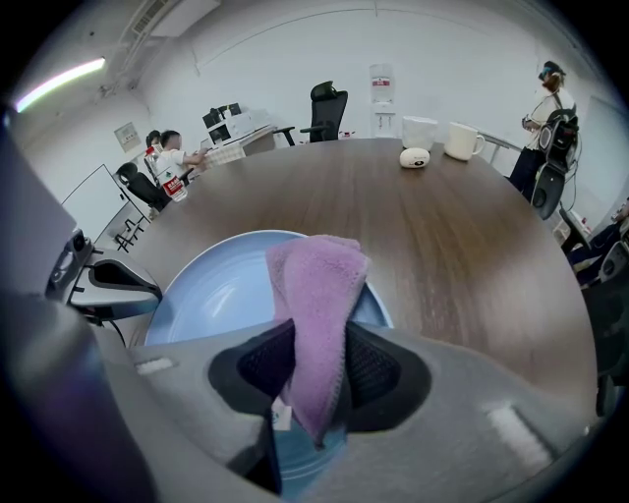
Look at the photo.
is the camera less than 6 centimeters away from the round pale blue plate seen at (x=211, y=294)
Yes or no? no
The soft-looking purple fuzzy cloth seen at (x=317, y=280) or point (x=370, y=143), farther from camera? point (x=370, y=143)
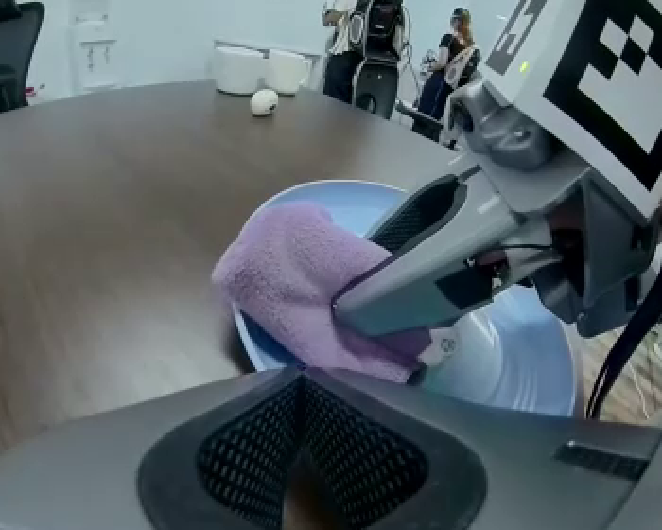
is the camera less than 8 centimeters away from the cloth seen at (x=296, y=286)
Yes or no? no
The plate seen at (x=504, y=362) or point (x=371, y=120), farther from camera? point (x=371, y=120)
